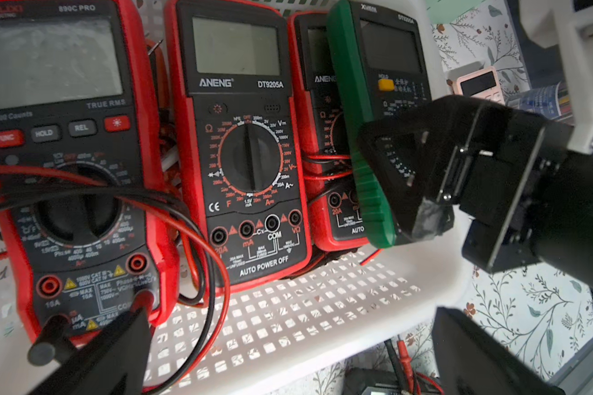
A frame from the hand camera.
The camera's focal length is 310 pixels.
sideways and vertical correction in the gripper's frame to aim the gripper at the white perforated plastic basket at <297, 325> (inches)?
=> Right: 0.3 in / down: 4.2 in
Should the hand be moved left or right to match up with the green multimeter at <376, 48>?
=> Right
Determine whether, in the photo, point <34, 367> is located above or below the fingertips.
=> Below
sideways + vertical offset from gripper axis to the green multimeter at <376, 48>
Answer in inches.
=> Right: 2.7 in / up: 1.9 in
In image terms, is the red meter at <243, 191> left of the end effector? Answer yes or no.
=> Yes
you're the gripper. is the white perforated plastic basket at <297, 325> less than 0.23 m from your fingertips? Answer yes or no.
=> Yes
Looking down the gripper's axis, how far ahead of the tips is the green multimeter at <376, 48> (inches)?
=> 7.2 in
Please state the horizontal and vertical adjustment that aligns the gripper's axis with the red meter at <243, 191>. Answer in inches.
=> Left: 1.1 in / down: 1.0 in
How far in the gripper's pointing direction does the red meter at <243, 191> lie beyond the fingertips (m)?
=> 0.109 m
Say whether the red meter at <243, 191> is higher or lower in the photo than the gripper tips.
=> Higher
